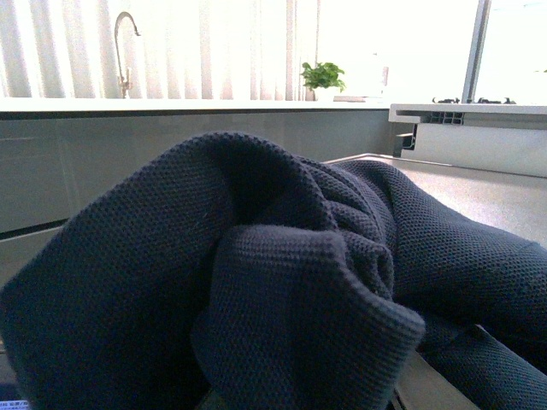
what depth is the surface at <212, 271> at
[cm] Roughly 6.7 cm from the viewpoint.
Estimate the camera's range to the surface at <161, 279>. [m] About 0.063 m.
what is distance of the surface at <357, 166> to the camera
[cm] 9.7 cm from the camera.
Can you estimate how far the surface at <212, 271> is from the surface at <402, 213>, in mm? Just about 51 mm.
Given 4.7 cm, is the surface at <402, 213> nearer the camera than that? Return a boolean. false
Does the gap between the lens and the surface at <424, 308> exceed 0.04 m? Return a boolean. true
